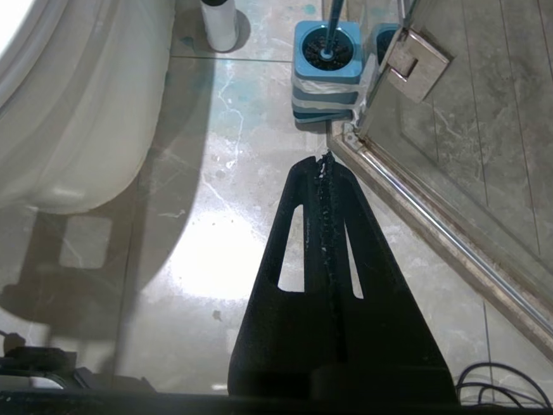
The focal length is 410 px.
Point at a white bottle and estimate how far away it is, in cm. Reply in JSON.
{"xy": [214, 7], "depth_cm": 66.8}
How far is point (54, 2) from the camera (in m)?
0.249
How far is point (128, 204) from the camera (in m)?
0.690
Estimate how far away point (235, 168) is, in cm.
70.8
